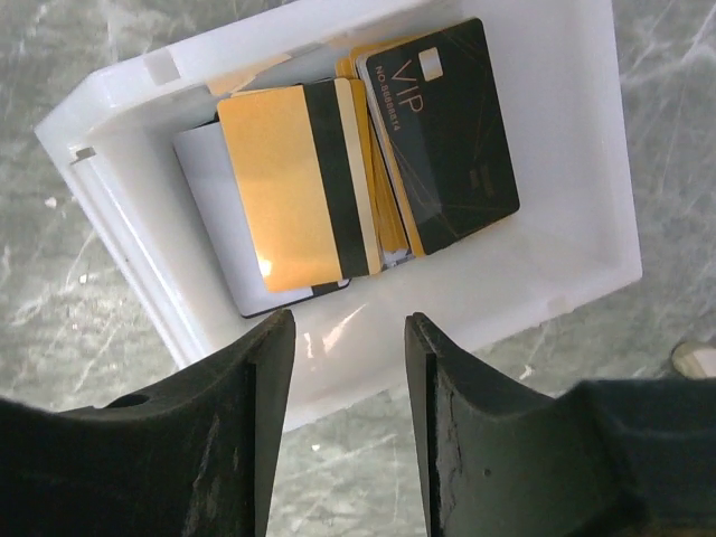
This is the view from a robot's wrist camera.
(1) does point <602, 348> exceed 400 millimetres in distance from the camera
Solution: Nope.
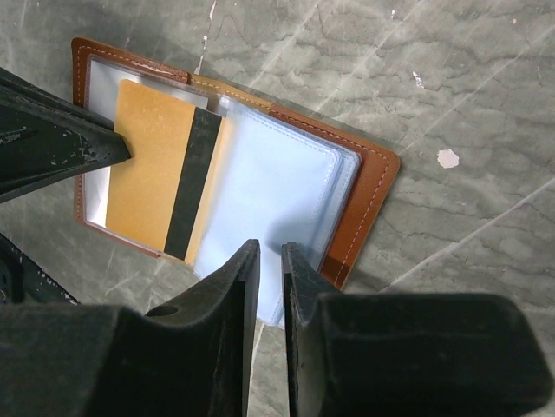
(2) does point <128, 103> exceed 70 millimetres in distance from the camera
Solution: Yep.
